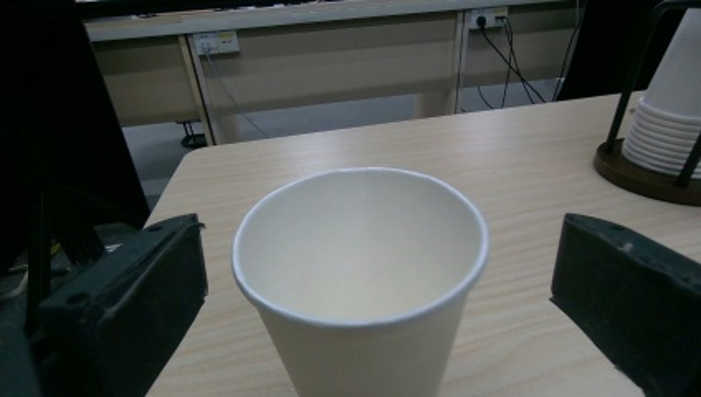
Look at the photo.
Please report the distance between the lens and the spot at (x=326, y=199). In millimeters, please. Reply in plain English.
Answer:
From where the picture was taken, the spot at (x=326, y=199) is about 135 mm away.
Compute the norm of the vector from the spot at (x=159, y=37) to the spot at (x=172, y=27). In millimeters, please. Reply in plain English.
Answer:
The distance of the spot at (x=159, y=37) from the spot at (x=172, y=27) is about 75 mm.
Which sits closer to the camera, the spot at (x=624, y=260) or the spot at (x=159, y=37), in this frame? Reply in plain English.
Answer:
Measured from the camera, the closer of the spot at (x=624, y=260) and the spot at (x=159, y=37) is the spot at (x=624, y=260).
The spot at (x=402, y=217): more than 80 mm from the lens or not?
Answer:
Yes
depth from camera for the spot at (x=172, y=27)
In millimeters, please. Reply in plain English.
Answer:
The depth of the spot at (x=172, y=27) is 1424 mm.
